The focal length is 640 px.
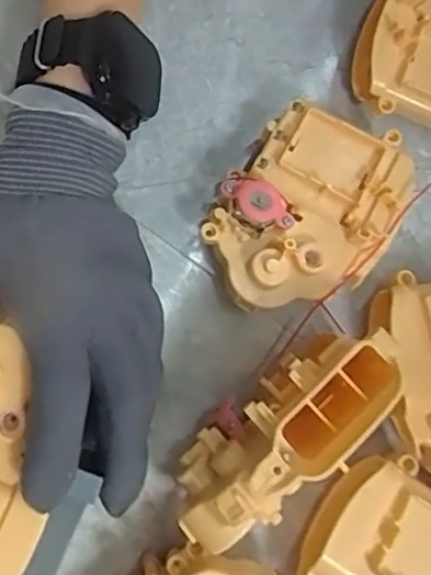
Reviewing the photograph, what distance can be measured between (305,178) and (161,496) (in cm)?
15.6

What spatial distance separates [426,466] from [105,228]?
16.6cm

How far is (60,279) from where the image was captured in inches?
9.55

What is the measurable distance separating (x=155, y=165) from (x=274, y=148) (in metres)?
0.060

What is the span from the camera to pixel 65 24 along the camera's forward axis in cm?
25.1

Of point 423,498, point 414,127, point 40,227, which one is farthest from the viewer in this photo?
point 414,127

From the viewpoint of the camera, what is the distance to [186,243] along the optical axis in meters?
0.312

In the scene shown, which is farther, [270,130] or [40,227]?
[270,130]

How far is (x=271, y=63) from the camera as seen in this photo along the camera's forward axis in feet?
1.069

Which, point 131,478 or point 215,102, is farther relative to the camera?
point 215,102

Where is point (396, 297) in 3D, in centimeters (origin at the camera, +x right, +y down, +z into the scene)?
(7.9, 0.2, 30.6)

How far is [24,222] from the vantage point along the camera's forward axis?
0.240 meters

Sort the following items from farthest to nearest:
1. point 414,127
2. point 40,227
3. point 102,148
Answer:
point 414,127 > point 102,148 > point 40,227

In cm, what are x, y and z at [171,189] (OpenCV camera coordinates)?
(-2.1, -4.9, 31.2)

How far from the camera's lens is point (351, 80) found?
1.067ft

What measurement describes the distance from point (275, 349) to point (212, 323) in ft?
0.109

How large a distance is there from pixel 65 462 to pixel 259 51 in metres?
0.219

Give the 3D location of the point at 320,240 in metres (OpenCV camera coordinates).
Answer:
(0.046, -0.022, 0.294)

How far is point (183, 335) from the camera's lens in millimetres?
310

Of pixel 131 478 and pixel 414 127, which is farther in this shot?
pixel 414 127

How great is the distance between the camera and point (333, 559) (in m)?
0.291

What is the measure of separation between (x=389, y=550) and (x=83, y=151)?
201 mm

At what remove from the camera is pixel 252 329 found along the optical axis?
1.038 feet
